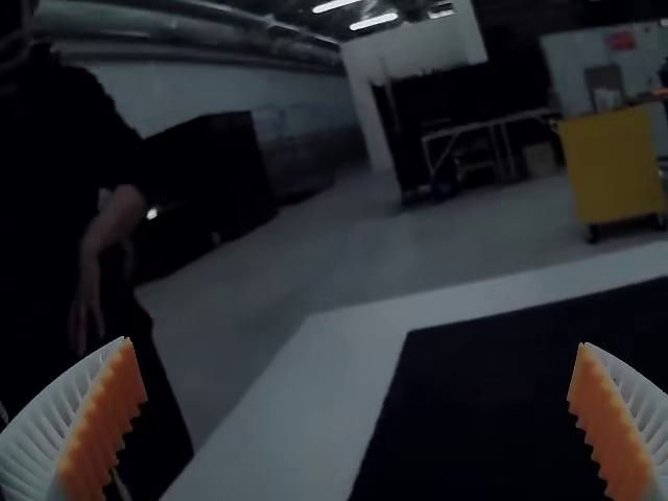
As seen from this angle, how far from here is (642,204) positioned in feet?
12.562

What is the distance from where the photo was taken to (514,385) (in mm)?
673

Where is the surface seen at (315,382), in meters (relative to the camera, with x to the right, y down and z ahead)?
(-0.069, 0.190, 0.884)

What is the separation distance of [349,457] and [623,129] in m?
3.791

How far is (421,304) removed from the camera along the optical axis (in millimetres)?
1125

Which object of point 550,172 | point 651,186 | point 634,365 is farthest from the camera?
point 550,172

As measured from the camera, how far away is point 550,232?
4621 mm

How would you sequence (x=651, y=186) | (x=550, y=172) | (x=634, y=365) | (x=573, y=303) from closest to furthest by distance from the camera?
(x=634, y=365), (x=573, y=303), (x=651, y=186), (x=550, y=172)

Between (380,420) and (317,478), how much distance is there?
0.119 meters

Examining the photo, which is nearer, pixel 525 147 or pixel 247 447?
pixel 247 447

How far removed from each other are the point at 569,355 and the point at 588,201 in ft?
11.994

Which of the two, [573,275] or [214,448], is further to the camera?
[573,275]

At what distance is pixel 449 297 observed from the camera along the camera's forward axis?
1.115 meters

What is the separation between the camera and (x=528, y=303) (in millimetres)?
955

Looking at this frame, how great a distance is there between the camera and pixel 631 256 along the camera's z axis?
1017 mm

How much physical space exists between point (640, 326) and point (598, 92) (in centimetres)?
352.6

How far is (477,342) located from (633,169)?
354.5cm

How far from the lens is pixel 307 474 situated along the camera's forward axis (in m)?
0.623

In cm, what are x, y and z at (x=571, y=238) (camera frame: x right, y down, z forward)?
(167.0, -17.8, 429.2)

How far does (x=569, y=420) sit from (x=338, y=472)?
0.859 feet

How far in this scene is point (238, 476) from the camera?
650 mm

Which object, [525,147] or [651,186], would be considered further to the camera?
[525,147]

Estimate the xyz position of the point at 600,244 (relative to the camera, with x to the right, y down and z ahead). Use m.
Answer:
(1.790, -0.121, 3.958)
